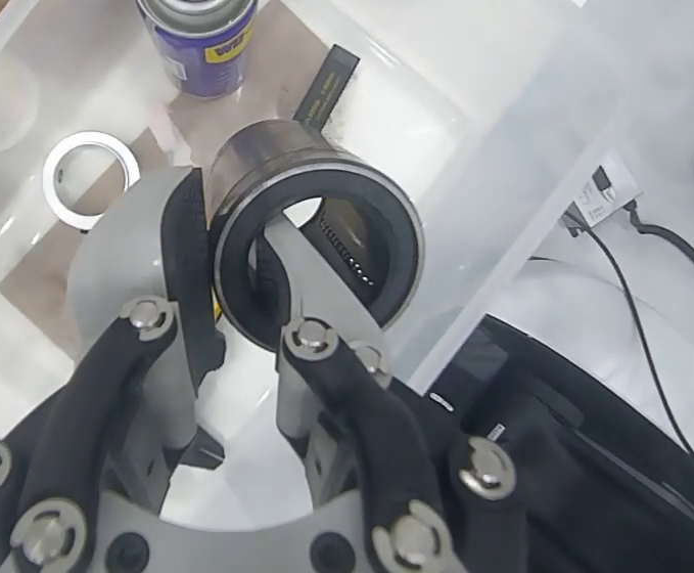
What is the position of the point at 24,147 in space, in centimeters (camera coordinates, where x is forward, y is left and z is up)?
(19.6, 14.9, 6.2)

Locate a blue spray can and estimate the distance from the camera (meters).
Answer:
[195, 2], 0.139 meters

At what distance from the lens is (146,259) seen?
3.97 inches

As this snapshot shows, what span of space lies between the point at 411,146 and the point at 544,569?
2.477 feet

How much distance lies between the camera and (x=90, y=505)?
0.211 ft

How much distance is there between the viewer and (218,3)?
0.466ft

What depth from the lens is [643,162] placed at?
1132mm

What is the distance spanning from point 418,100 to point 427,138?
2.1 centimetres

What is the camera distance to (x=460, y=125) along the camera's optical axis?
0.900ft

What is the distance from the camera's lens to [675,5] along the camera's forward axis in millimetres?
1108

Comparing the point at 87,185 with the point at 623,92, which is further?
the point at 87,185

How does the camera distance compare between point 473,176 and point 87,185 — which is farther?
point 473,176

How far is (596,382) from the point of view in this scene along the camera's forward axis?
771 millimetres

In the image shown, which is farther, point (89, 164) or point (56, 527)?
point (89, 164)

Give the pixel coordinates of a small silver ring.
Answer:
[92,166]

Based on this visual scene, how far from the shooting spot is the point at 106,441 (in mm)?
74

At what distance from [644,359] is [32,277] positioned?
78.7 cm

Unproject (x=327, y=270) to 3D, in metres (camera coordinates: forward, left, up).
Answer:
(0.117, 0.004, 0.004)

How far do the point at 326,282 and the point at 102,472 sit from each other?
60mm
